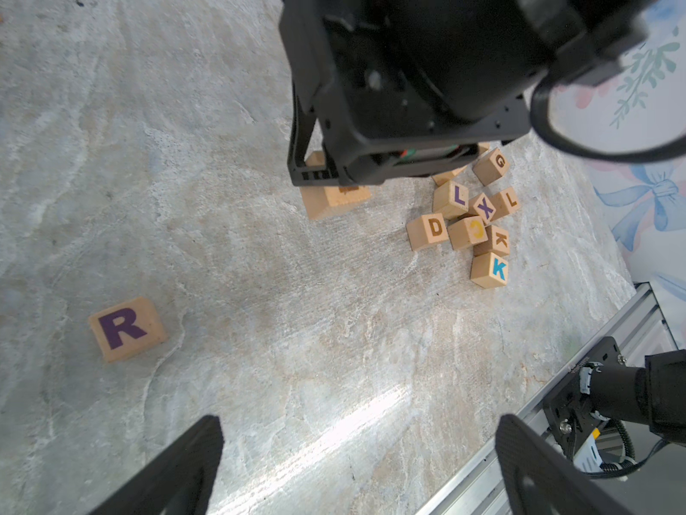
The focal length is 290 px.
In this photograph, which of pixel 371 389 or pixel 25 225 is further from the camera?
pixel 371 389

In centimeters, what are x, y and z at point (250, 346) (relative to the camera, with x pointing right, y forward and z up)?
(-7.4, 23.8, -6.7)

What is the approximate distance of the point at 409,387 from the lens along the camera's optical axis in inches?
11.14

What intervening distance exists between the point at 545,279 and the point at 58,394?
525mm

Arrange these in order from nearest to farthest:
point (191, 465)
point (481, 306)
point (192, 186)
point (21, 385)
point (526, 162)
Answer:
point (191, 465), point (21, 385), point (192, 186), point (481, 306), point (526, 162)

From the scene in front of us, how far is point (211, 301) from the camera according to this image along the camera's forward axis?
235mm

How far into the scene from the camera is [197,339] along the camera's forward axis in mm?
225

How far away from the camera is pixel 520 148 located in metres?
0.45

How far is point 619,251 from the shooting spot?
55.5cm

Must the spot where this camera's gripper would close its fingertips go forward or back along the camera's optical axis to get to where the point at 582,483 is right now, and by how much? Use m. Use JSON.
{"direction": "back", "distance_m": 0.034}

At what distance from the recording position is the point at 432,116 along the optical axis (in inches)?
3.59

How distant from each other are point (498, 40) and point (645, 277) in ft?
2.39

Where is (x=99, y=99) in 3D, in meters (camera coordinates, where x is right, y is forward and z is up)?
(-0.188, 0.238, 0.115)

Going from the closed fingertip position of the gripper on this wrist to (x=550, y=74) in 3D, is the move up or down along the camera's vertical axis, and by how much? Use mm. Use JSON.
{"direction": "up", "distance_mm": 96}

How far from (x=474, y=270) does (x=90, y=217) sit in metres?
0.37

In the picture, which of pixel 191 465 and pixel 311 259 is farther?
pixel 311 259

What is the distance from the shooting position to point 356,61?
3.23 inches

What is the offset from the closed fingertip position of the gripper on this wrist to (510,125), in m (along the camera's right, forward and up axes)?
(0.063, 0.020, 0.102)

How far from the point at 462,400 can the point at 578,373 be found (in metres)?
0.21

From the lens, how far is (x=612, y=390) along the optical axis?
0.34m

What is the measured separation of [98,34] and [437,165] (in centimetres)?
30.0

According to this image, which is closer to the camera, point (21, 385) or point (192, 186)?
point (21, 385)

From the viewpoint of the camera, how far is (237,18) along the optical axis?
0.30 meters

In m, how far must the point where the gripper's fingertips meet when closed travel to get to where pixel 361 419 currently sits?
0.18

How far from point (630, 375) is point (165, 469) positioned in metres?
0.49

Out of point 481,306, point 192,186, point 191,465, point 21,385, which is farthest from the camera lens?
point 481,306

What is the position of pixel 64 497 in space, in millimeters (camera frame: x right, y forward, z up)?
(-166, 181, -134)
